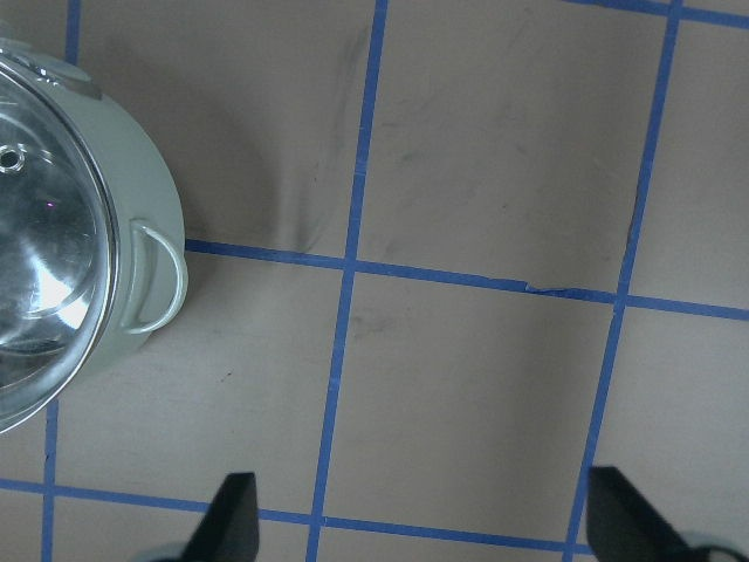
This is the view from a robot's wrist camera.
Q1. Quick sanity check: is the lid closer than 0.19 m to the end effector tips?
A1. No

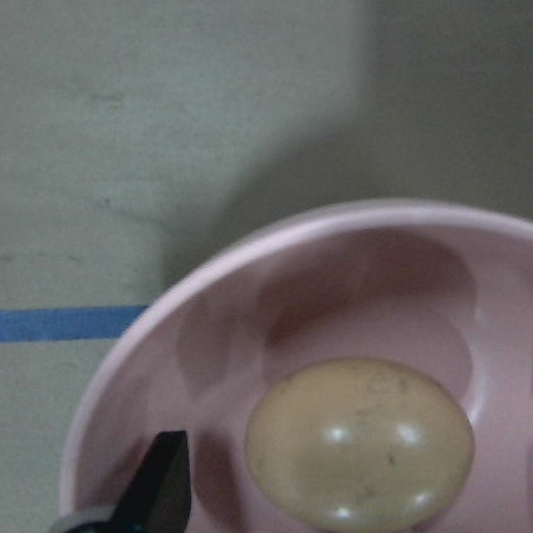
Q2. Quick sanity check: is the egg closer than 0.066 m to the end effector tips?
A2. Yes

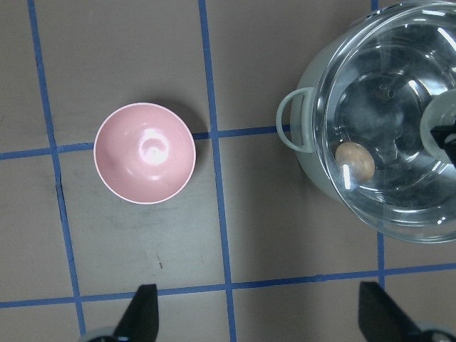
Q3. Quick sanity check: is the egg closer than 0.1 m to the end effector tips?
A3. No

